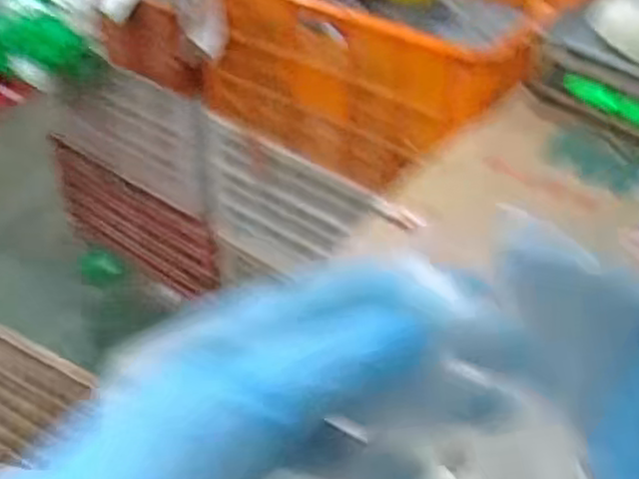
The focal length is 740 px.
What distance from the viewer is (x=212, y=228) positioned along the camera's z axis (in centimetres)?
170.2

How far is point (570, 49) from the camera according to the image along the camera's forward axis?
3.349 ft

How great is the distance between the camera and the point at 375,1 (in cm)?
138.1

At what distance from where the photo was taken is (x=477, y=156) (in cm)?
101.9

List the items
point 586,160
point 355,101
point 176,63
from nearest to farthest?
point 586,160 → point 355,101 → point 176,63

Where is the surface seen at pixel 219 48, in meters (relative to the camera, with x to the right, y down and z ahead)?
(-0.175, -0.334, 1.276)

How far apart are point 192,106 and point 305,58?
0.328 metres

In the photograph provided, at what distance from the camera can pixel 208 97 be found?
4.689 feet

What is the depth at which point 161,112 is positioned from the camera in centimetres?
156.2

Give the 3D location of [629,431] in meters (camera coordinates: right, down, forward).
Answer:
(0.111, 0.069, 0.275)

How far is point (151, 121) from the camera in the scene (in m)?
1.608

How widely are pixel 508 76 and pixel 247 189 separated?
2.194ft

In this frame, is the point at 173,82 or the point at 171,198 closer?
the point at 173,82

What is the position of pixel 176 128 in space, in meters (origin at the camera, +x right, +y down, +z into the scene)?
(-0.306, -0.237, 1.564)

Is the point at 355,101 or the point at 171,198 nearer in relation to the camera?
the point at 355,101

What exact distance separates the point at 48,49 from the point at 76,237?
2.107ft

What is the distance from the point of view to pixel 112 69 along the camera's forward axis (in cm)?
156.9

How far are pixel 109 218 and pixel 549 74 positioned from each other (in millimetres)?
1263

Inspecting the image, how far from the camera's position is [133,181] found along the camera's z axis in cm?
177.5

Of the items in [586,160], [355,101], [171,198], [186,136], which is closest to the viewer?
[586,160]

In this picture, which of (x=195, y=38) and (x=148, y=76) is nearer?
(x=195, y=38)

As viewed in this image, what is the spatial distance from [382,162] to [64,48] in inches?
31.21
